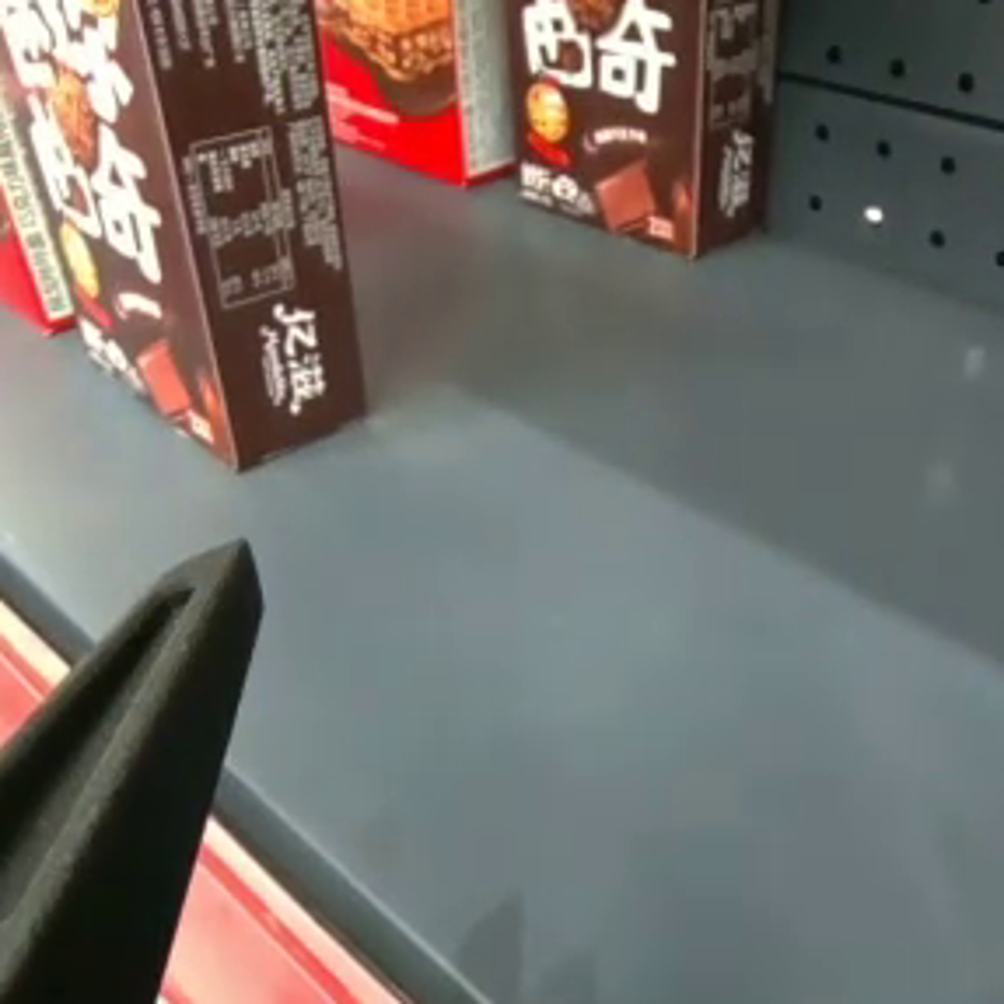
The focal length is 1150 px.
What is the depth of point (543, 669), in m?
0.275
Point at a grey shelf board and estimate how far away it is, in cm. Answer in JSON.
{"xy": [711, 774], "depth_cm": 25.2}
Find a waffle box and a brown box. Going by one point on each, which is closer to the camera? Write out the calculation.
Waffle box: pixel (166, 99), depth ≈ 26.7 cm
Brown box: pixel (641, 61), depth ≈ 41.7 cm
Comparison: 26.7 < 41.7
Closer: waffle box
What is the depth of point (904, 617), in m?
0.290
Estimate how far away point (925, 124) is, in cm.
41.0
